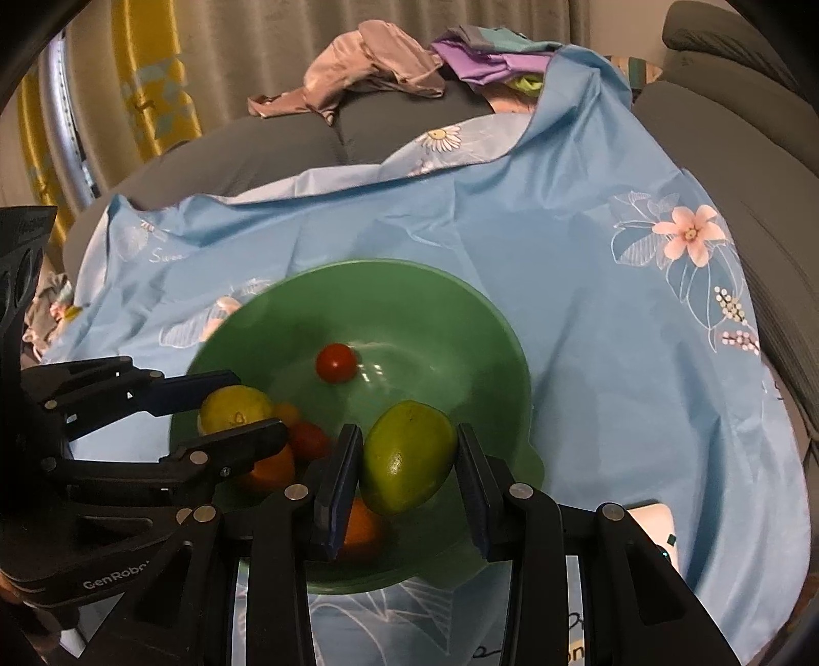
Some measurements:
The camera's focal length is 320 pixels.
1. Which is it in the photo: is the smaller orange fruit at pixel (365, 528) to the left or to the right of the light blue floral cloth at pixel (607, 257)?
left
2. Which way in the image, up or down, should the robot move the smaller orange fruit at pixel (365, 528) to put it at the green bowl at pixel (428, 338)?
up
3. where is the green bowl at pixel (428, 338) relative to the light blue floral cloth at pixel (607, 257) in camera left/right, up/down, forward/back terms? Roughly is fine.
left: 24 centimetres; down: 11 centimetres; back: 11 centimetres
